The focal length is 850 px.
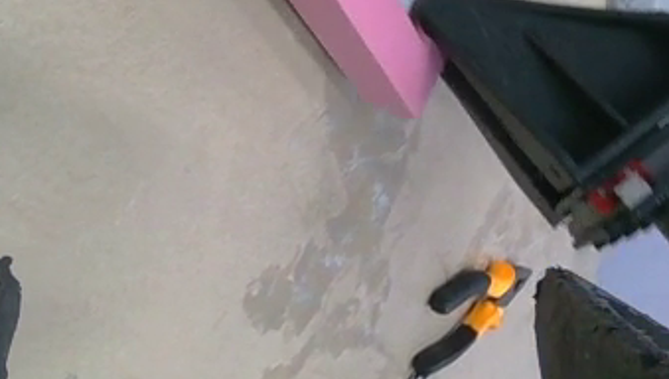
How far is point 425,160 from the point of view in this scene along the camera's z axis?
396mm

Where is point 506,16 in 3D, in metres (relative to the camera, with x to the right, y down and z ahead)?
(0.056, -0.057, 0.277)

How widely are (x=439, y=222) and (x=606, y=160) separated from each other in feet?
0.616

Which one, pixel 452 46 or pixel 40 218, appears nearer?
pixel 40 218

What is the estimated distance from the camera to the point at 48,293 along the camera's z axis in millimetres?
223

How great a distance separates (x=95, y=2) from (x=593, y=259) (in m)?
0.703

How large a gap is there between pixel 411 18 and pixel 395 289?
0.575ft

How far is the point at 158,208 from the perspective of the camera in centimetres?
24.7

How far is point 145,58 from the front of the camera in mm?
219

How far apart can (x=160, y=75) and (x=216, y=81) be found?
0.94 inches

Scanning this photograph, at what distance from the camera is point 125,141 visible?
225 mm

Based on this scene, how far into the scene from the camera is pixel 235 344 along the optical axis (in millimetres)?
313

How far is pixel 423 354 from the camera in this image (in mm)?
487

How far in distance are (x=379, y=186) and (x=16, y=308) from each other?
0.232 metres

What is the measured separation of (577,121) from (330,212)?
10.8cm

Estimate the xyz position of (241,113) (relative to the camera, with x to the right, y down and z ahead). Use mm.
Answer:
(-29, -24, 263)

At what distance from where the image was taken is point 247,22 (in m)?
0.249

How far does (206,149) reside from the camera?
0.255 meters

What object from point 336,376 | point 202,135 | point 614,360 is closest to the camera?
point 614,360

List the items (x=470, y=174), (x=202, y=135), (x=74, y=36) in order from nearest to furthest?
(x=74, y=36)
(x=202, y=135)
(x=470, y=174)

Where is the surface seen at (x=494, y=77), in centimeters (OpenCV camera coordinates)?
(5.1, -3.6, 27.3)

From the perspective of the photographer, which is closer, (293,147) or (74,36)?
(74,36)
